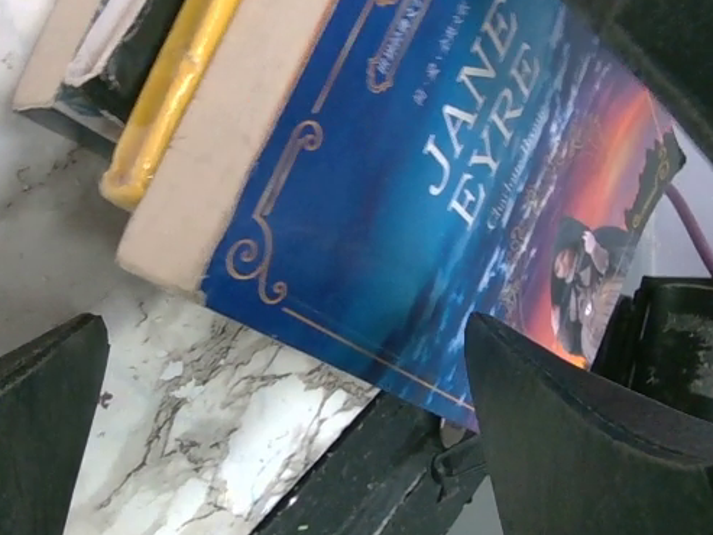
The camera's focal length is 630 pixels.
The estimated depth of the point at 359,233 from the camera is 13.2 cm.
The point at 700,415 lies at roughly 29.6 cm from the camera.
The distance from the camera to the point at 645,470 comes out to 7.3 cm.
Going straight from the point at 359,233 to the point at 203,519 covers 14.1 cm.
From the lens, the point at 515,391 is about 11.6 cm away.
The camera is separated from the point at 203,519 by 22.0 cm.
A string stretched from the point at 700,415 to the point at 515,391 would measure 22.5 cm.
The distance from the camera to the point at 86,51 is 13.0 cm.
